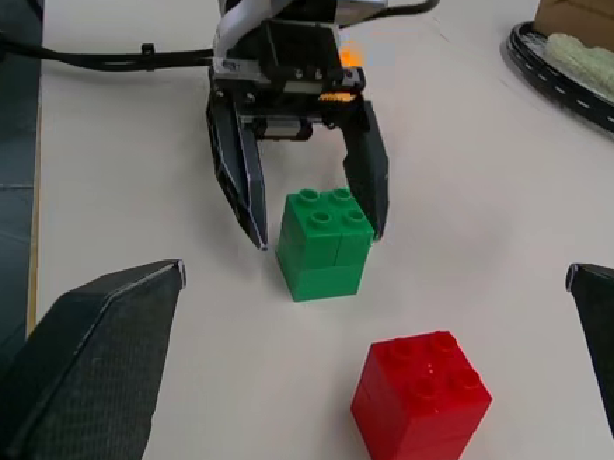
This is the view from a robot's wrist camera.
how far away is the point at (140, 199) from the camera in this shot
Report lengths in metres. Close to 0.278 m.
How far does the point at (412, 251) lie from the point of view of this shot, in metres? That's 0.276 m.
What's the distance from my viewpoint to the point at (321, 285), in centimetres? Looks like 23.8 cm.
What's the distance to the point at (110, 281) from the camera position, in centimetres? I'd say 8.5 cm.
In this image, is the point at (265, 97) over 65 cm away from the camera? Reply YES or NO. NO
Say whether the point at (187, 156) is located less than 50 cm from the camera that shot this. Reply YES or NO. YES
